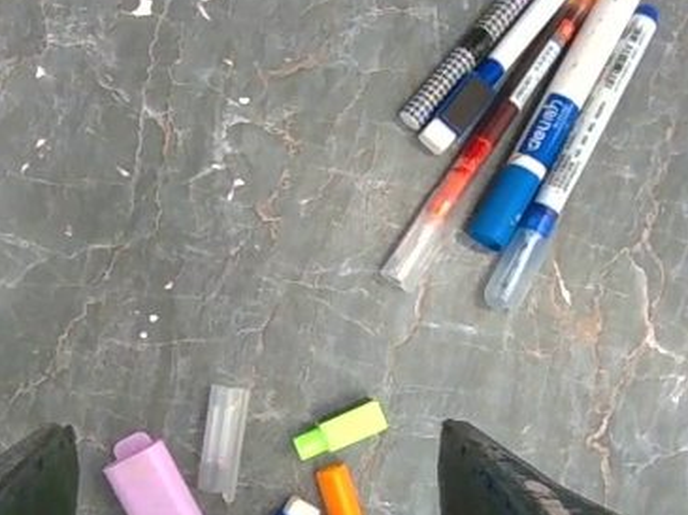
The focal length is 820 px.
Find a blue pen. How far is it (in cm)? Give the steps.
Location: (515, 270)
Edge pixels: (496, 308), (652, 8)
Span in pixels = √((652 − 496)² + (308 − 8)²) = 338 px
Physical span ≈ 13.3 cm
Depth = focal length × physical span / span in pixels = 820 × 13.3 / 338 = 32.3 cm
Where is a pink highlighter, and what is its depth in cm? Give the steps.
Location: (144, 476)
Edge pixels: (125, 509), (182, 479)
Span in pixels = √((182 − 125)² + (509 − 479)²) = 64 px
Physical span ≈ 2.3 cm
Depth = focal length × physical span / span in pixels = 820 × 2.3 / 64 = 29.5 cm
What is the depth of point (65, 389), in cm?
30.5
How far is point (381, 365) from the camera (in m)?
0.318
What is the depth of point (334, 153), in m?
0.315
